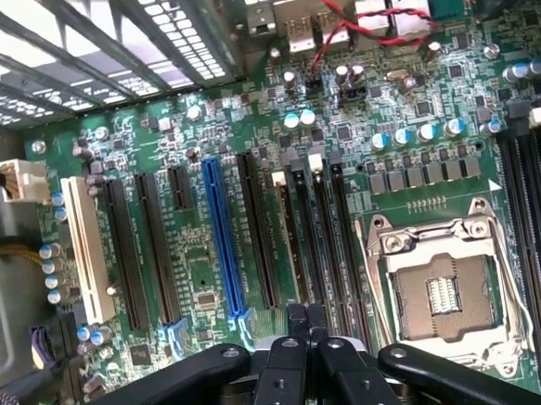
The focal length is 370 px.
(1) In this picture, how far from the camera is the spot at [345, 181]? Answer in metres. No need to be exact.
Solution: approx. 0.21 m
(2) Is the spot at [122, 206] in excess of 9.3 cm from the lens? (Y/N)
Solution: Y
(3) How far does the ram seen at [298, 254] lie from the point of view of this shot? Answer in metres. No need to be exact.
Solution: approx. 0.21 m
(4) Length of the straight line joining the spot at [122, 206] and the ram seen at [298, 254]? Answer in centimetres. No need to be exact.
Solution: approx. 11 cm
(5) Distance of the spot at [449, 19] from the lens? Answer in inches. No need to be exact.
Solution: approx. 8 in
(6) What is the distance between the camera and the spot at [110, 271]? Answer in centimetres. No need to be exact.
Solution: approx. 22 cm
